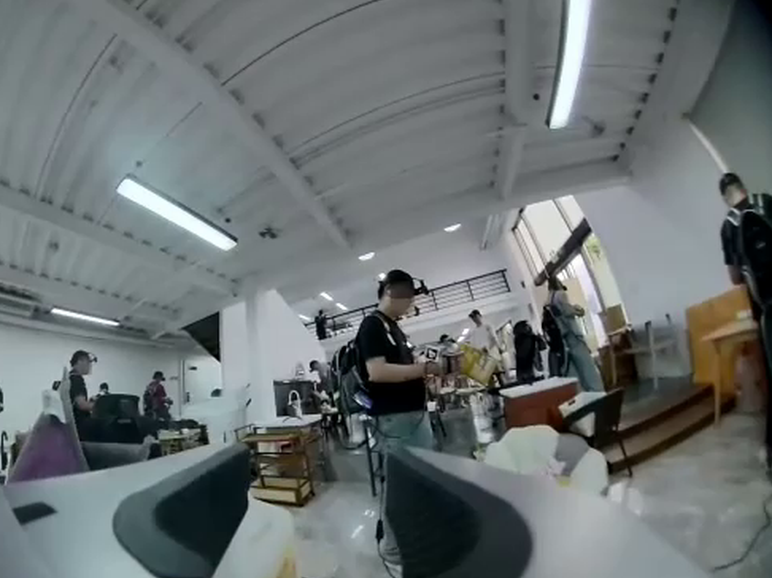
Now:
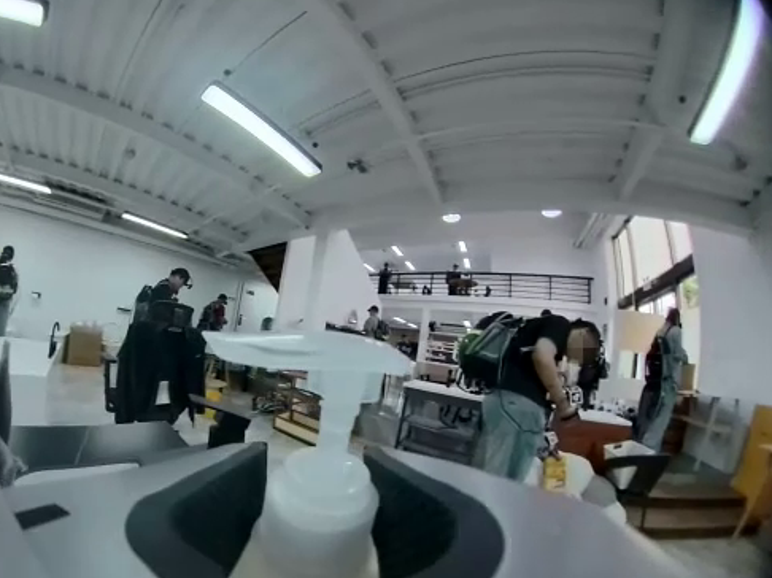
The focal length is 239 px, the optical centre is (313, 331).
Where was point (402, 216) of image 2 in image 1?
[319, 267]
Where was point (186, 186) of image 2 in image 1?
[111, 274]
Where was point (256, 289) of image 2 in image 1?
[198, 364]
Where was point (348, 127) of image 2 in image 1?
[254, 200]
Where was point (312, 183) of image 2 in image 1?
[230, 255]
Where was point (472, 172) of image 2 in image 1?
[370, 215]
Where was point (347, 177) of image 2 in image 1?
[261, 244]
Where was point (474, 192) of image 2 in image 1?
[377, 231]
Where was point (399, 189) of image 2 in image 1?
[311, 244]
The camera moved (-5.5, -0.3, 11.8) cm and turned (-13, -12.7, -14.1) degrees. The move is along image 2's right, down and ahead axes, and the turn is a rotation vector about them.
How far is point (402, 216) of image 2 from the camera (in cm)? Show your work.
In image 1: (319, 267)
Lens distortion: too large to triangulate
Estimated depth ~ 266.6 cm
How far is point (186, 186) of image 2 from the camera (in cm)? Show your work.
In image 1: (111, 274)
Lens distortion: too large to triangulate
Estimated depth ~ 301.9 cm
